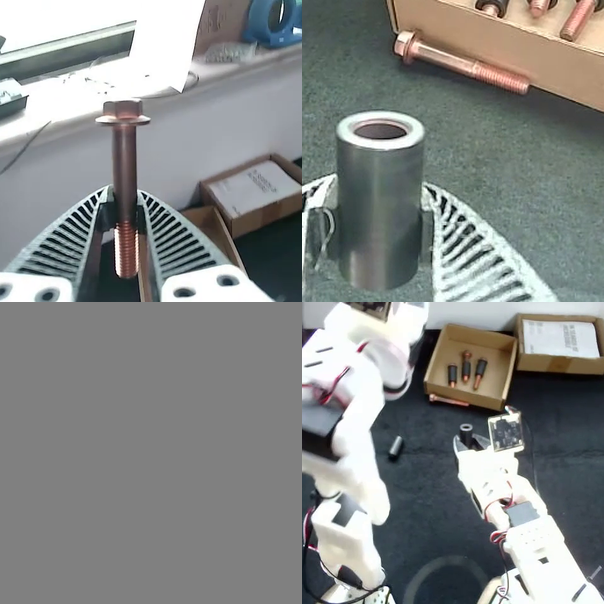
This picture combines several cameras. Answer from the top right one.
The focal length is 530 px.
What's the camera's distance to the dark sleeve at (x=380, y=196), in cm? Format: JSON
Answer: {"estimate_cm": 10.7}
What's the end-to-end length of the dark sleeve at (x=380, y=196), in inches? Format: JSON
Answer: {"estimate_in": 1.5}
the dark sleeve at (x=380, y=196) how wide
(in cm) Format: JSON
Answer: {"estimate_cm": 1.8}
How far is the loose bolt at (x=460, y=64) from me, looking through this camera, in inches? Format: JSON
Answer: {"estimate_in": 11.7}
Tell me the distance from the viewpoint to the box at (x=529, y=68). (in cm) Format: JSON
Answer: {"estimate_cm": 27.9}
